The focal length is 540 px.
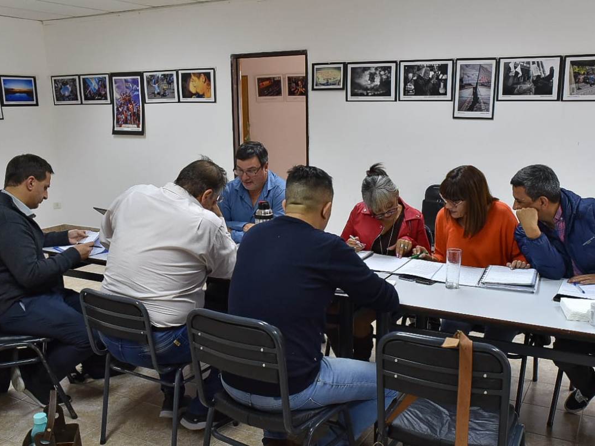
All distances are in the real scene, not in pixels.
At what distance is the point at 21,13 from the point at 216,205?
4.55 m

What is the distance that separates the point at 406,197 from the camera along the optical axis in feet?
16.0

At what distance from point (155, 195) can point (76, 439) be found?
1021mm

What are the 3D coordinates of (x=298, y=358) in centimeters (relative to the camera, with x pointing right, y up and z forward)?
(1, -46, 185)

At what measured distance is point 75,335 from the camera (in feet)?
8.83

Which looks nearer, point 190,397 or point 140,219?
point 140,219

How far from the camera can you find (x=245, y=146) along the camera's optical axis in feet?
11.2

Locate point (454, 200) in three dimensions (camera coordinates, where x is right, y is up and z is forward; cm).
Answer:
(79, 11, 271)

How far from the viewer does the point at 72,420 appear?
2759mm

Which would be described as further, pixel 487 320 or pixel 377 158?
pixel 377 158

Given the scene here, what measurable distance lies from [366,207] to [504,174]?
193cm

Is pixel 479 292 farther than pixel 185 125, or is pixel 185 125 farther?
pixel 185 125

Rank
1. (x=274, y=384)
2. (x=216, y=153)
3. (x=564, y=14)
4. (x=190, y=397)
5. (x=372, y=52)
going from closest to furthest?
(x=274, y=384)
(x=190, y=397)
(x=564, y=14)
(x=372, y=52)
(x=216, y=153)

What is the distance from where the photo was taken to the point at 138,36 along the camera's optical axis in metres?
6.01

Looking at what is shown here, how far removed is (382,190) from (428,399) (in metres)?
1.38

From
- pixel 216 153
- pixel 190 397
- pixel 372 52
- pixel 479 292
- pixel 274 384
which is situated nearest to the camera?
pixel 274 384

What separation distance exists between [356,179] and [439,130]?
0.91 metres

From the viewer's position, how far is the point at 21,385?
2722 millimetres

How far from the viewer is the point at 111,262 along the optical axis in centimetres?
241

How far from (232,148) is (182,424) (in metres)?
3.50

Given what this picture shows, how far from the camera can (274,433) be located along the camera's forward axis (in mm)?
2169

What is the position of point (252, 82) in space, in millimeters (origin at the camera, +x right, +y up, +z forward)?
(-563, 1751, 6785)

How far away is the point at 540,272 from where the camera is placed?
2.51 m
